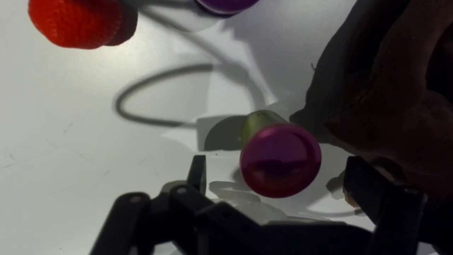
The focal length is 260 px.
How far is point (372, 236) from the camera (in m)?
0.079
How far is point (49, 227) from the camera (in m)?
0.229
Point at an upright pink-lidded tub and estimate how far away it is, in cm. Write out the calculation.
Pixel: (281, 163)
Endpoints: (256, 193), (293, 123)
Apparent size = sqrt((293 - 256)^2 + (193 - 123)^2) = 79 px
True size ≈ 5.1 cm
Distance = focal length * true size / apparent size = 260 * 5.1 / 79 = 16.8 cm
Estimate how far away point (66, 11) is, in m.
0.133
